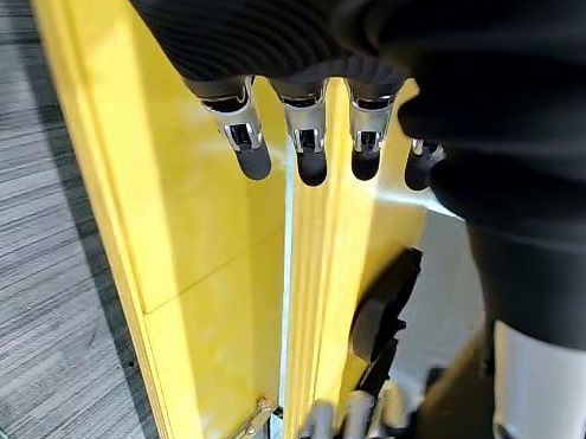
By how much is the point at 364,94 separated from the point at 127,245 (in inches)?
18.83

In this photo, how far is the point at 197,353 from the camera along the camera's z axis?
0.727 metres

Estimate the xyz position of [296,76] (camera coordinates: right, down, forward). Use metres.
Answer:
(0.001, -0.034, 0.093)

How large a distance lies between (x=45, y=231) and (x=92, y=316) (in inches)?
7.50

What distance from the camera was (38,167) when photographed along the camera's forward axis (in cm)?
58.7

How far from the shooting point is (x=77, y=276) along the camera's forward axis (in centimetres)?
67.9

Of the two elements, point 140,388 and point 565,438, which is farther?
point 140,388

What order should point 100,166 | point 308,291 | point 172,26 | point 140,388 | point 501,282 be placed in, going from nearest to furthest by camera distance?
point 501,282 → point 172,26 → point 308,291 → point 100,166 → point 140,388

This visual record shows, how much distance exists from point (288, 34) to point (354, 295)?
38.0 centimetres

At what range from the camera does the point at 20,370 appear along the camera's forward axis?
0.635 meters

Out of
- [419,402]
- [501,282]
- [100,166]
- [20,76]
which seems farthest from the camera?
[20,76]

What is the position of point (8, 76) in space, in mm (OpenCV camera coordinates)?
(-357, -178, 528)

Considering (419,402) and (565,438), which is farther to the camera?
(419,402)

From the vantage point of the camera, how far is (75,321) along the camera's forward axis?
0.697m

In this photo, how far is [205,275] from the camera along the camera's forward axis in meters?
0.685

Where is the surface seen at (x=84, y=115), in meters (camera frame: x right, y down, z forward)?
(-0.224, -0.111, 0.444)

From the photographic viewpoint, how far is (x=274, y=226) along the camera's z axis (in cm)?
82.0

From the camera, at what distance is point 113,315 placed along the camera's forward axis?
2.472 feet

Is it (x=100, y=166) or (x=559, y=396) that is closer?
(x=559, y=396)

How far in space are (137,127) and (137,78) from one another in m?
0.057

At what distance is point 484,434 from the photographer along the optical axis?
0.426 ft

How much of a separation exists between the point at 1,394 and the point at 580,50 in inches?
32.06

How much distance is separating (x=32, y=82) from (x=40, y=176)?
13.0 cm
